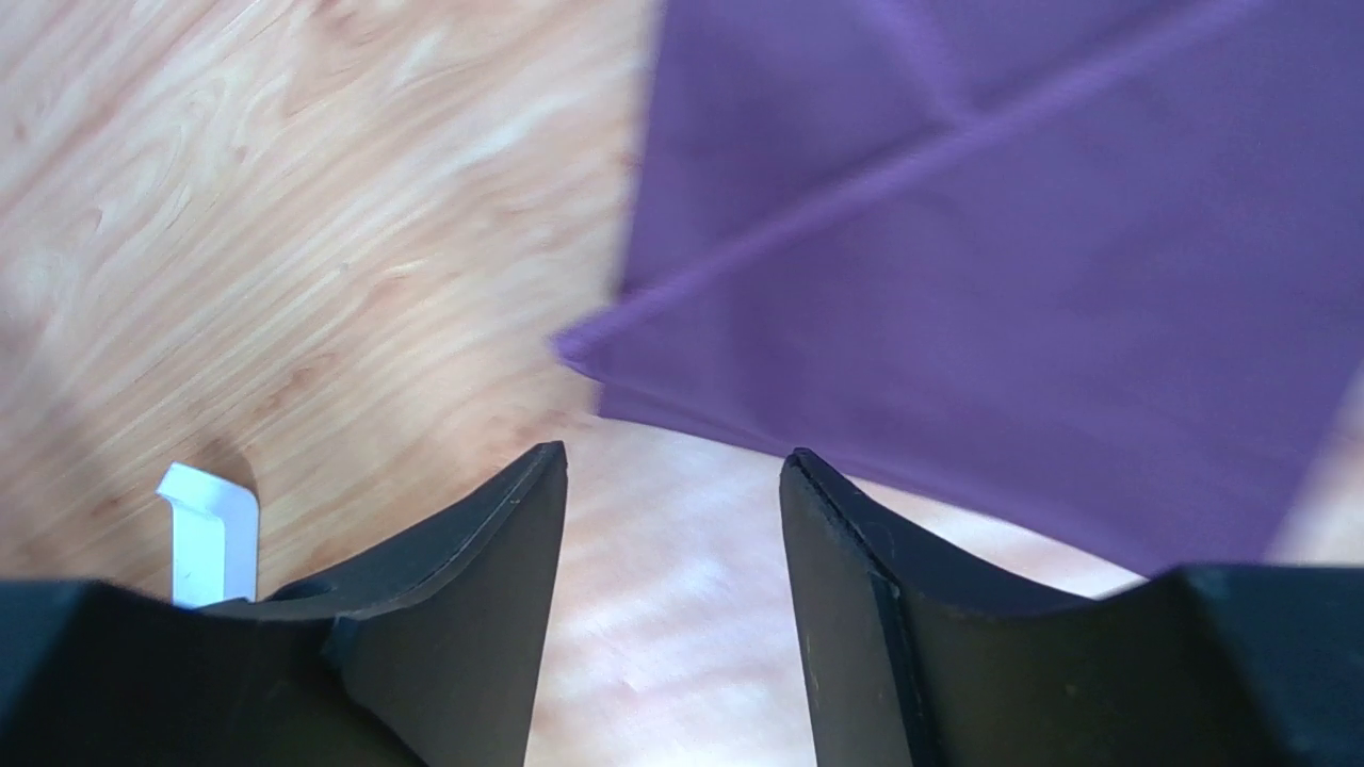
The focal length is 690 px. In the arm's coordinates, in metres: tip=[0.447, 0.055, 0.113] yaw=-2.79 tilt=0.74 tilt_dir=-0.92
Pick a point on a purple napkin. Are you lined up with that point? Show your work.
Purple napkin: pixel (992, 280)
Where the gripper would land if lowered straight down: (746, 382)
Error right in the image ≈ 0.077 m
Error up in the image ≈ 0.036 m
Image right, in the arm's axes = (cos(yaw), sin(yaw)) = (cos(-2.79), sin(-2.79)) = (-0.939, -0.344)
Image up, in the arm's axes = (-sin(yaw), cos(yaw)) = (0.344, -0.939)
Move = error right · image right + error up · image up = 0.077 · (-0.939, -0.344) + 0.036 · (0.344, -0.939) = (-0.060, -0.060) m
Target = tip + move = (0.447, 0.055) + (-0.060, -0.060) = (0.387, -0.005) m
Length of the move = √((-0.060)² + (-0.060)²) = 0.085 m
Lined up (within 0.02 m)? 0.085 ≥ 0.02, so no
